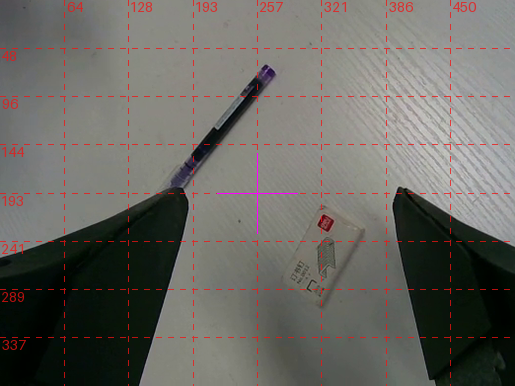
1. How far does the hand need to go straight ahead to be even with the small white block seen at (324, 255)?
2.1 cm
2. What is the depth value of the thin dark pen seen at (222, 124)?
27.6 cm
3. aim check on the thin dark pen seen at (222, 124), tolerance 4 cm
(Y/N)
N
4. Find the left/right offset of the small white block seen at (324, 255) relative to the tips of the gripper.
right 1.7 cm
